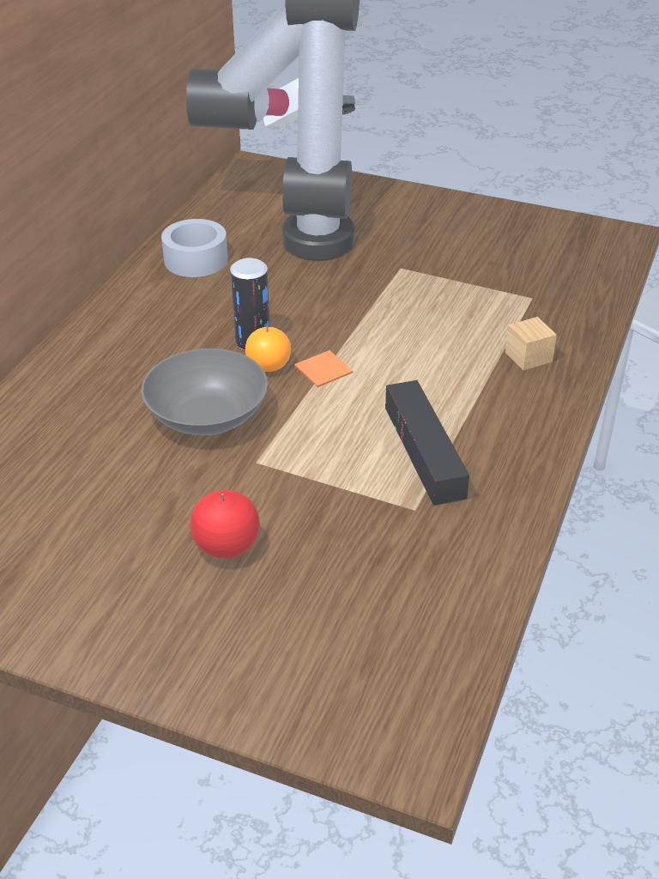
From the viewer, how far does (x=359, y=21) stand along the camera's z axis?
5118mm

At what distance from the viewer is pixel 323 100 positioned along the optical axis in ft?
5.700

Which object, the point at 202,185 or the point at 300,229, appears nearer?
the point at 300,229

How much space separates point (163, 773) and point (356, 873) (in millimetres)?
416

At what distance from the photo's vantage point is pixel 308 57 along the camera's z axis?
171.6 centimetres

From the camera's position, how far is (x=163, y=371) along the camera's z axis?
155.7cm

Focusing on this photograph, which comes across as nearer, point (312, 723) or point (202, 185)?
point (312, 723)

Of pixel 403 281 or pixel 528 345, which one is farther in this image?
pixel 403 281

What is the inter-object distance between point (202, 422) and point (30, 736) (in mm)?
775

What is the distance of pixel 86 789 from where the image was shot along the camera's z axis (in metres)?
2.096

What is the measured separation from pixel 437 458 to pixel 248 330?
0.383m

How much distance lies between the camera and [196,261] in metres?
1.799

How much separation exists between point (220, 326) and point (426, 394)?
349 millimetres

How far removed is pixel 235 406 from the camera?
1.553 metres

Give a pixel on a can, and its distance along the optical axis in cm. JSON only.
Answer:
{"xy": [249, 298], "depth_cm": 159.3}

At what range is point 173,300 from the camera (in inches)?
69.54

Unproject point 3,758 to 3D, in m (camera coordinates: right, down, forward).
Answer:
(-0.551, 0.538, 1.881)

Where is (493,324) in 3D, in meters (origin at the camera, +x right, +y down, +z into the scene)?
(0.252, -0.176, 1.710)

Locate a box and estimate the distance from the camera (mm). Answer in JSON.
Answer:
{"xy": [426, 443], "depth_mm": 1433}
